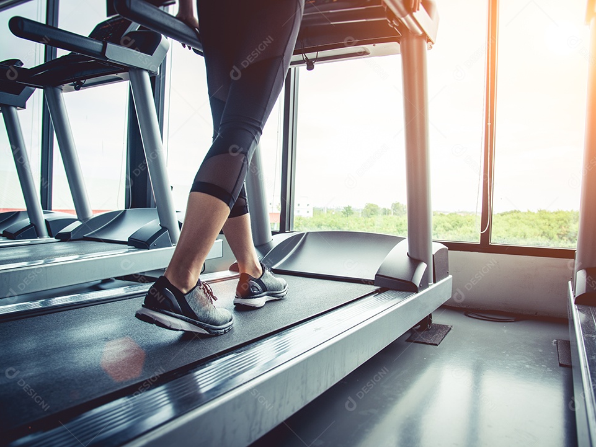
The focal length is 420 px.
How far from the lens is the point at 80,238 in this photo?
9.62ft

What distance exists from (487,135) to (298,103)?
54.4 inches

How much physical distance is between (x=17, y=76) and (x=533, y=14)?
310 cm

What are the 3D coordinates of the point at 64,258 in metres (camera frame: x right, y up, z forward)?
(-1.14, -0.17, 2.07)

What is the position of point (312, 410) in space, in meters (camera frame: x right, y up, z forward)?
(0.04, -0.52, 1.15)

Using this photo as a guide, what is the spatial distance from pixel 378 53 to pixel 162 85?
218cm

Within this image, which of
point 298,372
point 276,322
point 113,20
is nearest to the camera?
point 298,372

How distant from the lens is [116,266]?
85.6 inches

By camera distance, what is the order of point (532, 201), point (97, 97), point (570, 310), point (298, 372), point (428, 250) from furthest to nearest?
1. point (97, 97)
2. point (532, 201)
3. point (428, 250)
4. point (570, 310)
5. point (298, 372)

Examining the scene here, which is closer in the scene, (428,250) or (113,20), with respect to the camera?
(428,250)

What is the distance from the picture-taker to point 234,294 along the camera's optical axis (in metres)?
1.53

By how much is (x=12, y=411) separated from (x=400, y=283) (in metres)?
1.36

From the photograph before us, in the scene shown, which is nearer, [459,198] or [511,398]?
[511,398]

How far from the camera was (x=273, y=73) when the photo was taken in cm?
103

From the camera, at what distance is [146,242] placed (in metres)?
2.42

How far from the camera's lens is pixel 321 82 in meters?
2.97

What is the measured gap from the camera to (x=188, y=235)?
891 mm

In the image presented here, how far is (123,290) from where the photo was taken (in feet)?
5.36

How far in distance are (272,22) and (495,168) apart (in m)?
1.71

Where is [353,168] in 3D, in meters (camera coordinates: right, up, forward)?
(0.37, 0.37, 2.77)

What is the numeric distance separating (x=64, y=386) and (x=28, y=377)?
0.31 ft

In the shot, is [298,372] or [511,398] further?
[511,398]

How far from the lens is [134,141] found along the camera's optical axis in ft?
11.7
